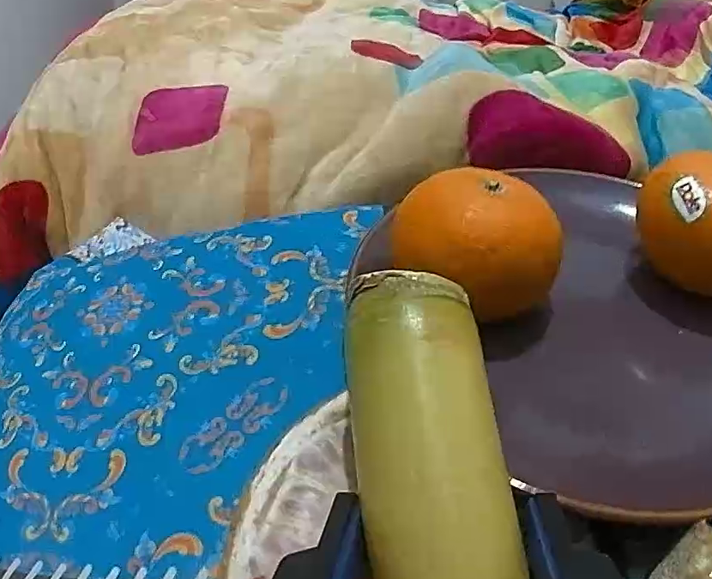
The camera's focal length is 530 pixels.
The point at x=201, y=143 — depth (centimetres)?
44 centimetres

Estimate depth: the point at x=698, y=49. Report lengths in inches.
25 inches

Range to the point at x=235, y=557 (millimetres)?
114 millimetres

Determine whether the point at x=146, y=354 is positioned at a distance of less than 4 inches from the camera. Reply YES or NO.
NO

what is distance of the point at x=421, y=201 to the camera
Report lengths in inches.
7 inches

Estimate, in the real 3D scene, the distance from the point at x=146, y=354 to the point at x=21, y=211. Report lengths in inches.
16 inches

